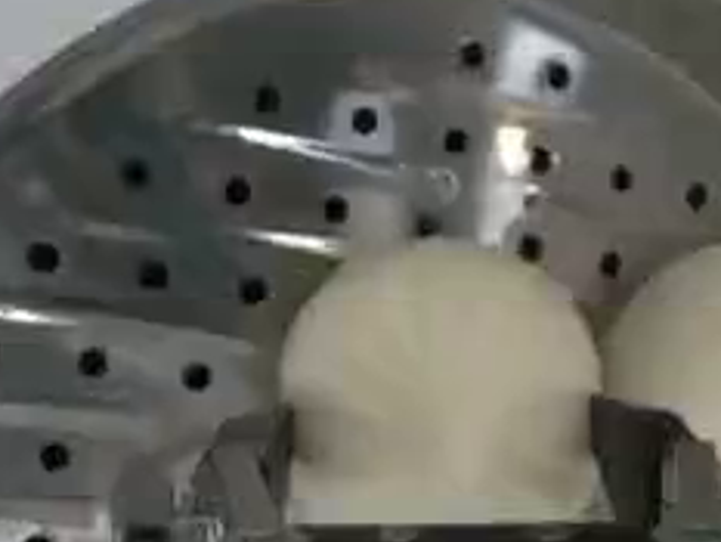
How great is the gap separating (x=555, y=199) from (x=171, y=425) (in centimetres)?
11.3

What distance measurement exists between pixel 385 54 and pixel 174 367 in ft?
0.300

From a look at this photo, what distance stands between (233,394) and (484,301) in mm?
82

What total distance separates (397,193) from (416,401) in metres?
0.078

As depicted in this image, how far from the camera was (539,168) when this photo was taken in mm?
264

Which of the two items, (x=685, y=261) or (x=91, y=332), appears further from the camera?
(x=685, y=261)

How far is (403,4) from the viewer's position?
246 mm

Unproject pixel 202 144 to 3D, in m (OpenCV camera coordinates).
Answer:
(-0.037, -0.030, 0.240)

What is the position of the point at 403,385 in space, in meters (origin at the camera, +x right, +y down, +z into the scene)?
(0.008, 0.021, 0.190)

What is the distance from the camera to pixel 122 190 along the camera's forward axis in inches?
9.31

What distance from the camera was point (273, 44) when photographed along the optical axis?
0.239m

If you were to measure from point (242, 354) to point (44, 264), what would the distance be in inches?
2.01

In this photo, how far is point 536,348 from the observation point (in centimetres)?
19.4

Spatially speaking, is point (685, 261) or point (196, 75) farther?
point (685, 261)

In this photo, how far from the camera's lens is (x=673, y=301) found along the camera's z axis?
0.252m

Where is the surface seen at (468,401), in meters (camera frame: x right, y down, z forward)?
(0.020, 0.024, 0.189)

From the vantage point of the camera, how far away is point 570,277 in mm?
269

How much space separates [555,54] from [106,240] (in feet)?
0.400

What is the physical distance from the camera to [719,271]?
0.833ft

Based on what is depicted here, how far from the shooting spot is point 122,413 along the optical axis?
24.5 centimetres
